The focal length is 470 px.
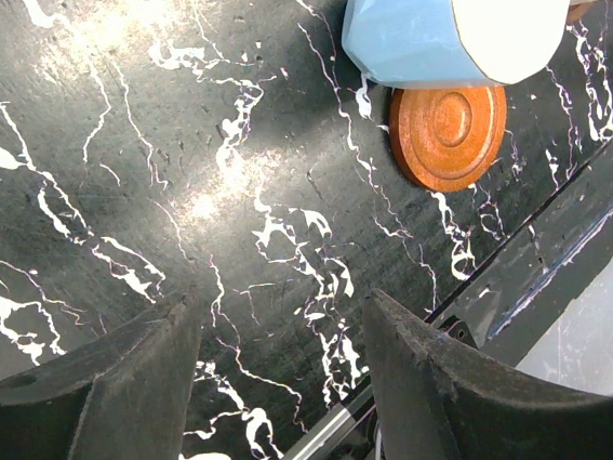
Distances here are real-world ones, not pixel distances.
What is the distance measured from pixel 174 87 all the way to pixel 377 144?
0.490ft

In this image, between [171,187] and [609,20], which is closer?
[171,187]

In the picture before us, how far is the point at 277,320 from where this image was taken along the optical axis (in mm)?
327

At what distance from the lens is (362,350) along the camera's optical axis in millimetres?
371

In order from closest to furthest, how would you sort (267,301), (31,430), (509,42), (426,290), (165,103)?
(31,430)
(509,42)
(165,103)
(267,301)
(426,290)

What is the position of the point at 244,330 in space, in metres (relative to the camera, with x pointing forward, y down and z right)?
(0.316, 0.068, -0.042)

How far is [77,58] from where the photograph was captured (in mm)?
239

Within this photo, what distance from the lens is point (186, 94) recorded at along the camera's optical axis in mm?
269

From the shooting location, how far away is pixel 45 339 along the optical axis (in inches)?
10.03

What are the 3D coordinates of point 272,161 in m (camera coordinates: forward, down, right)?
(0.304, -0.044, -0.022)

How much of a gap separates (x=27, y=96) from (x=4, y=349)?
13.5 centimetres

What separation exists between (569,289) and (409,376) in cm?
47.6

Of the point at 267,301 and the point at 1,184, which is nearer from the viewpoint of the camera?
the point at 1,184

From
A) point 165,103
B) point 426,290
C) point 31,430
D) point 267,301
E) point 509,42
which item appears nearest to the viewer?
point 31,430

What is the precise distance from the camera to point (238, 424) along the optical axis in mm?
327

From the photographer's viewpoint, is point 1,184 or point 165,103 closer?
point 1,184

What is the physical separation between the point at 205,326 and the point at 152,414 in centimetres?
21.1

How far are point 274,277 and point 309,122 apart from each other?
106 mm

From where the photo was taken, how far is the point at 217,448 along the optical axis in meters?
0.323

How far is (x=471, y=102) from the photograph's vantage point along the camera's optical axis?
365 millimetres

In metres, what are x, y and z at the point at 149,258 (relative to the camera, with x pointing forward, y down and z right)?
(0.276, 0.017, -0.094)

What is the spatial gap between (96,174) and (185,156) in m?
0.051

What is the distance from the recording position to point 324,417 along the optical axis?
0.366 meters
